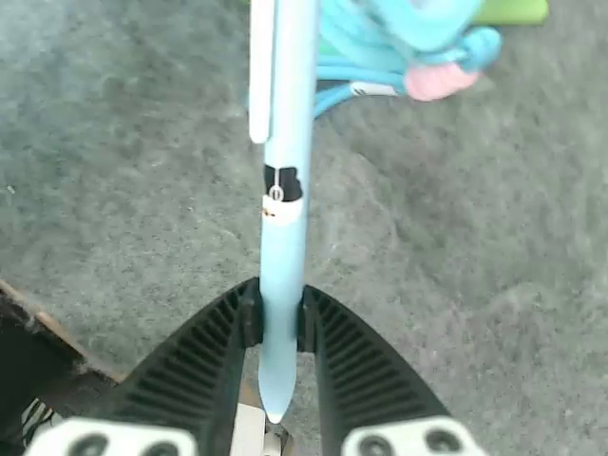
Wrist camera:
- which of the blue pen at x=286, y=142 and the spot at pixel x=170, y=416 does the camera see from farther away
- the blue pen at x=286, y=142
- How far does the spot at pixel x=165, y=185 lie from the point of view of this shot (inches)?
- 9.3 in
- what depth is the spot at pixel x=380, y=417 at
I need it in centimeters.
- 8.4 cm
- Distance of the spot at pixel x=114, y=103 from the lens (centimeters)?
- 22.5 cm
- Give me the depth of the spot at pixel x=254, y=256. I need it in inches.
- 9.8 in
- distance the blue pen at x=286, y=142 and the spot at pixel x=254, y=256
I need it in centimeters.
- 14.8 cm
